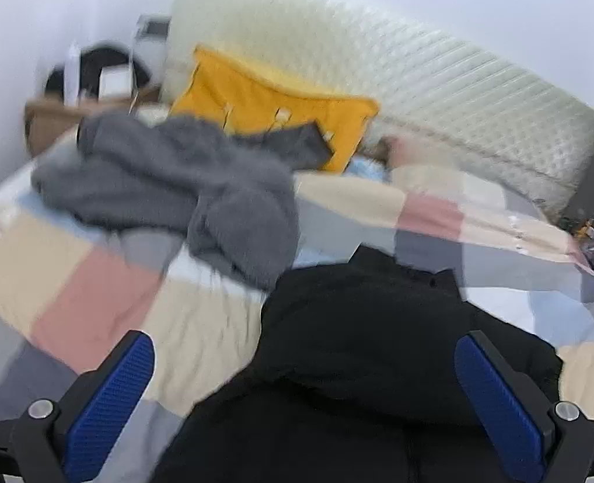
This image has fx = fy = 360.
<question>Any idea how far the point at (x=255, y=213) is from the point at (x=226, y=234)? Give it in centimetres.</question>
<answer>approximately 7.2 centimetres</answer>
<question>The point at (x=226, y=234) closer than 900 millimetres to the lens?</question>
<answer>yes</answer>
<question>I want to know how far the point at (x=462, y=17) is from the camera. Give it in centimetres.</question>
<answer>approximately 101.0 centimetres</answer>
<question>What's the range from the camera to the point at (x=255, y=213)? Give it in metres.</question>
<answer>approximately 0.660 metres</answer>
